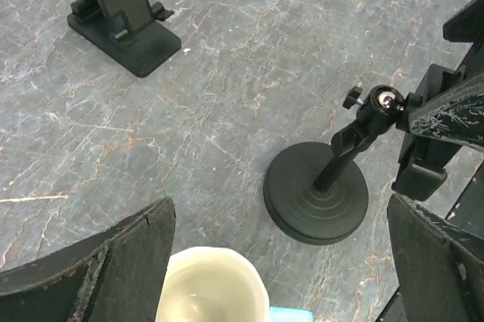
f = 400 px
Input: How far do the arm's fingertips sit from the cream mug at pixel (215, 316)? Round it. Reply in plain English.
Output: The Euclidean distance from the gripper fingertips to the cream mug at pixel (215, 316) is 0.20 meters.
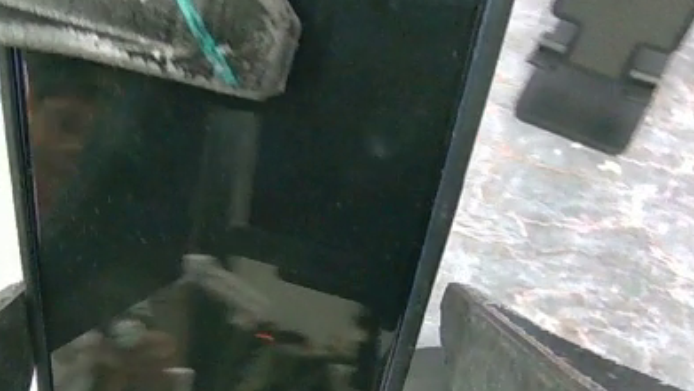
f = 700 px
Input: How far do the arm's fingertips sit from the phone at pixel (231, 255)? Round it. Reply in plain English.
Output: The Euclidean distance from the gripper fingertips to the phone at pixel (231, 255) is 0.03 meters.
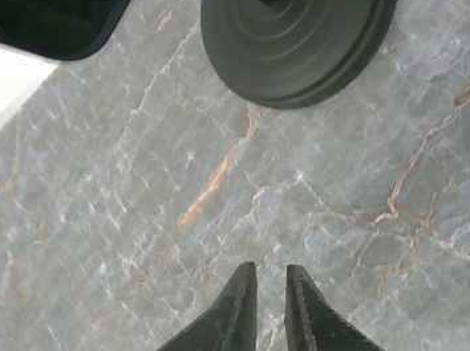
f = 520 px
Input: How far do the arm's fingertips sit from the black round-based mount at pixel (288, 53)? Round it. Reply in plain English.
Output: The Euclidean distance from the gripper fingertips to the black round-based mount at pixel (288, 53) is 0.15 meters.
